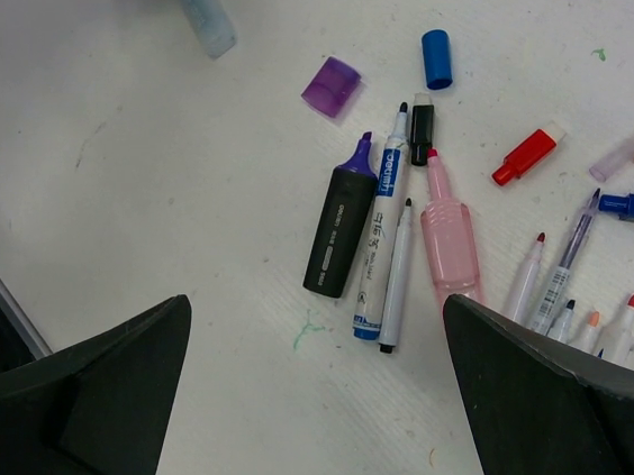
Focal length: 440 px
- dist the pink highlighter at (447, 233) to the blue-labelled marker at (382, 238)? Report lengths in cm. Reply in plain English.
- A straight line from the pink highlighter at (447, 233) to the blue-labelled marker at (382, 238) would be 3.5 centimetres long.
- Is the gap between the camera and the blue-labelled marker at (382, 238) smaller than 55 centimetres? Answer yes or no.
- yes
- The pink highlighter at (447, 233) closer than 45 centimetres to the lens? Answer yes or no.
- yes
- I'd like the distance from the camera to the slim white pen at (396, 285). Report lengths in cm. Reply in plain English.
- The camera is separated from the slim white pen at (396, 285) by 24.7 centimetres.
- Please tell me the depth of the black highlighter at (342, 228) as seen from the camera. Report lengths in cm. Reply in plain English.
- The black highlighter at (342, 228) appears at a camera distance of 25.3 centimetres.
